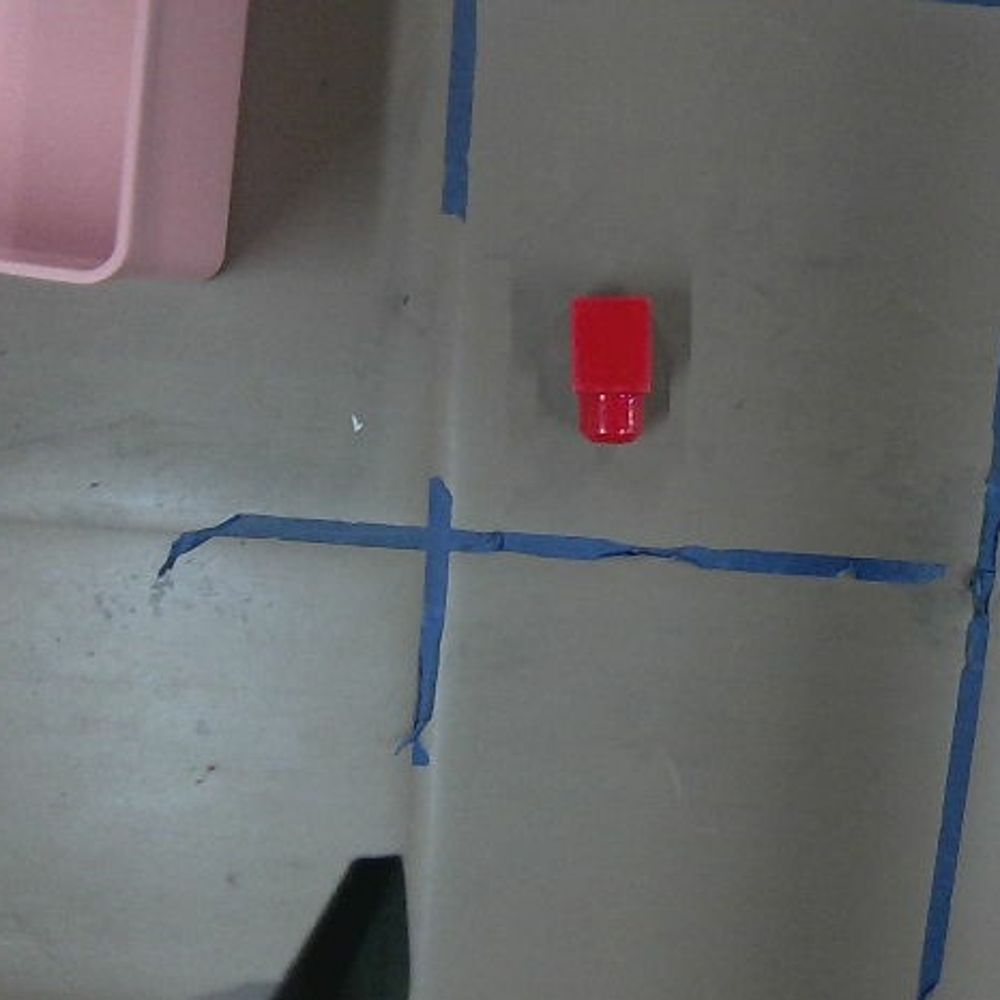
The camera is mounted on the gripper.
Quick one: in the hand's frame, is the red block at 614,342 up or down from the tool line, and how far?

up: 10.5 cm

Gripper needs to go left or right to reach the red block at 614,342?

left

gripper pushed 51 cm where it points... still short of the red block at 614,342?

no

